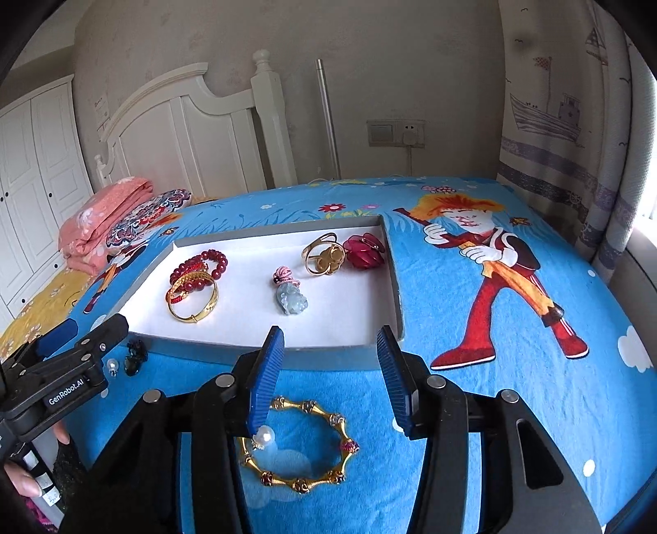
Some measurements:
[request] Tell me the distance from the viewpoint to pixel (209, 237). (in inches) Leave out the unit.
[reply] 12.2
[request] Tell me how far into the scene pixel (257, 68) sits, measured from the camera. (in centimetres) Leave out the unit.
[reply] 60.1
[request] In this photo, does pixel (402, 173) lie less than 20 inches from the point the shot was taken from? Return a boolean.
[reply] False
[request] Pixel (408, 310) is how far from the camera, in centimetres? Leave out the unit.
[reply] 20.2
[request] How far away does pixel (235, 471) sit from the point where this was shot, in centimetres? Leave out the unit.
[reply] 4.4
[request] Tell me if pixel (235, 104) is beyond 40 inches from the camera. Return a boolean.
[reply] False
